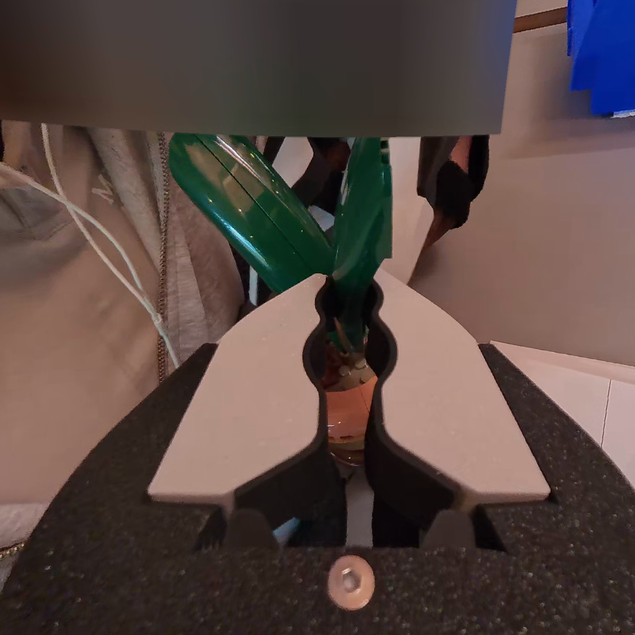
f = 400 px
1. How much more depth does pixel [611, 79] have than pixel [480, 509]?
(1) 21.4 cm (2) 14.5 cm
1
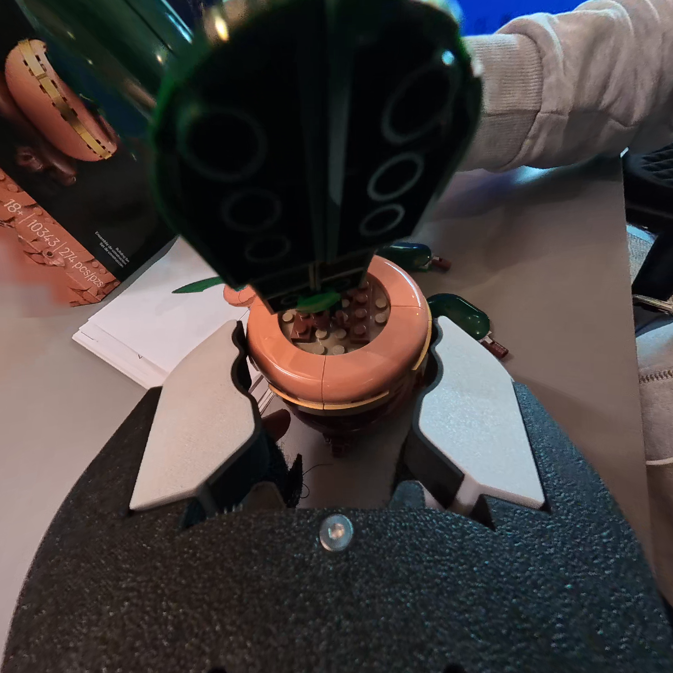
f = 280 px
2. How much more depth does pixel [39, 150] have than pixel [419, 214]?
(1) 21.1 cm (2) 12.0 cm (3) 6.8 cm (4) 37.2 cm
2
